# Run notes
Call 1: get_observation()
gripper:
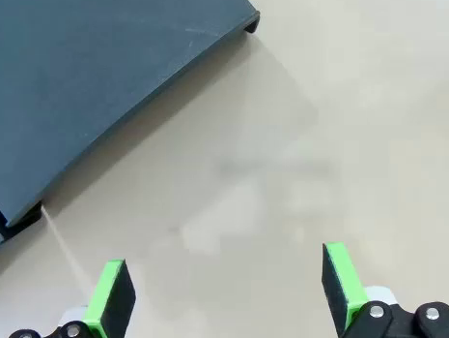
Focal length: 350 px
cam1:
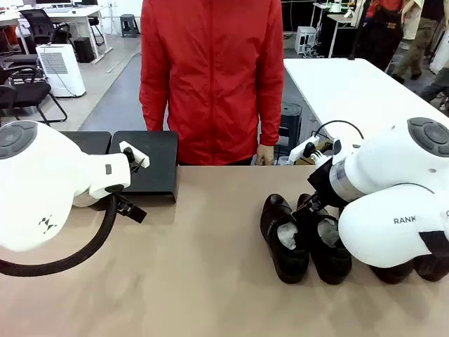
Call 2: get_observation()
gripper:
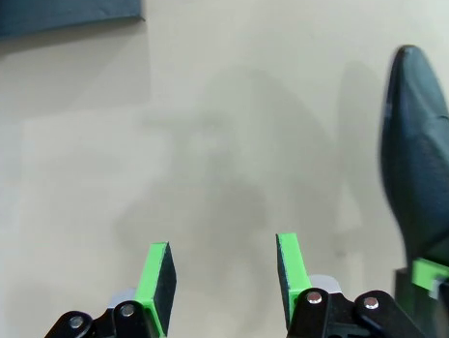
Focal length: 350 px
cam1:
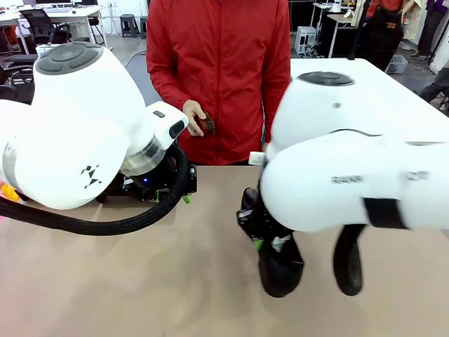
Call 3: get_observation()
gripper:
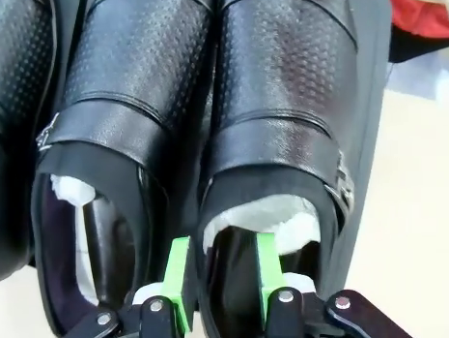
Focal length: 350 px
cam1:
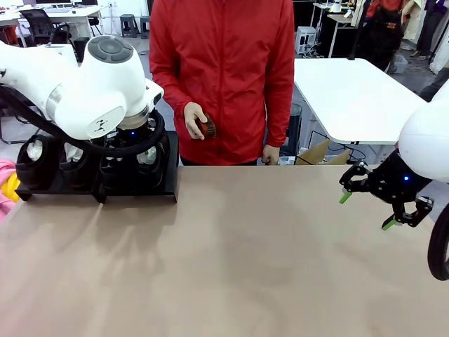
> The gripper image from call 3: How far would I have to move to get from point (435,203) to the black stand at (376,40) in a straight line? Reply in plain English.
The distance is about 7 inches.
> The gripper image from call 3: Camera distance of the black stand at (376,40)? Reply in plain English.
It's about 8 inches away.
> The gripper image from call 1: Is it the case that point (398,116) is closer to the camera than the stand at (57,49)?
nope
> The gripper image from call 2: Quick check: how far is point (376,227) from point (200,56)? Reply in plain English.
About 11 inches apart.
